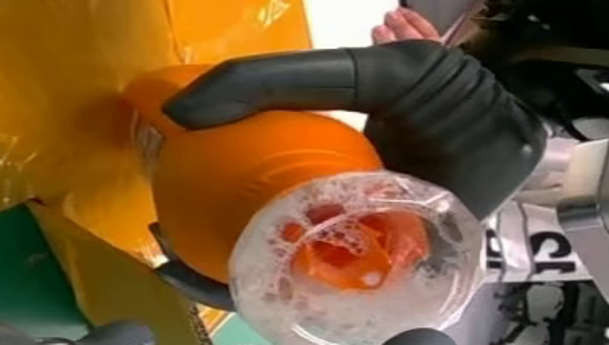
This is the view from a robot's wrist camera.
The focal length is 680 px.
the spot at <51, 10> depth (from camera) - 349mm
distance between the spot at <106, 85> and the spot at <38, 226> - 89mm
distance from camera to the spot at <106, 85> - 387mm
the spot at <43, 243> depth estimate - 370mm
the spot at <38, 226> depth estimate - 366mm
